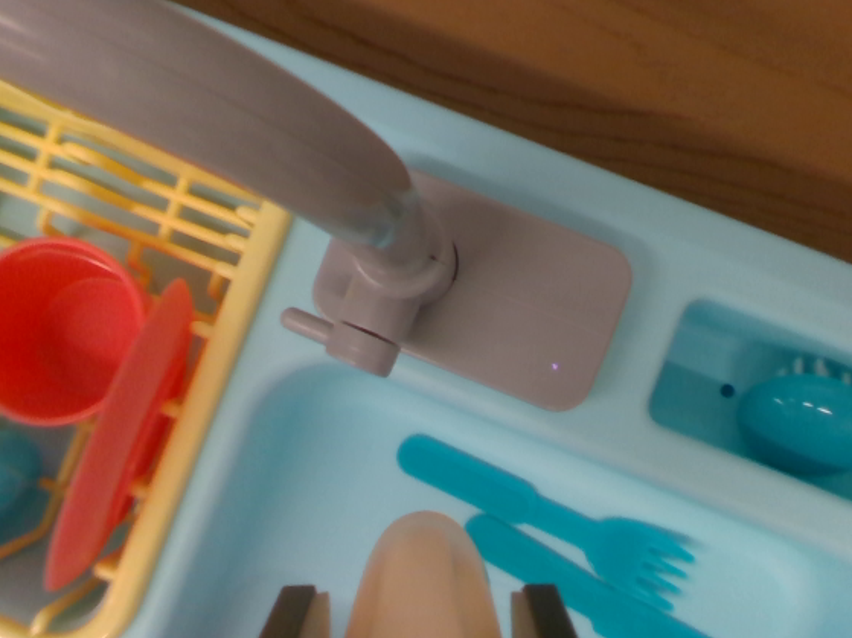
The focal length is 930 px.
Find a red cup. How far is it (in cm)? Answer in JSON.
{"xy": [43, 332], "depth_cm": 33.0}
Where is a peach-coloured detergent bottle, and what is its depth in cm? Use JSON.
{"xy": [427, 574], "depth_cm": 15.0}
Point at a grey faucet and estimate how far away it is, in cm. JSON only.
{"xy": [372, 285], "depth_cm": 22.1}
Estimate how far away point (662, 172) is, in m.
0.38
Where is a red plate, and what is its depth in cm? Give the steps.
Pixel: (121, 437)
Edge pixels: (59, 588), (188, 294)
Size in the image = sqrt((188 - 59)^2 + (588 - 294)^2) = 321 px
Physical size ≈ 9.0 cm
Distance = focal length * physical size / size in the image = 930 * 9.0 / 321 = 26.1 cm
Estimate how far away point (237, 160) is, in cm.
12.5
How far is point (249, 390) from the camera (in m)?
0.28
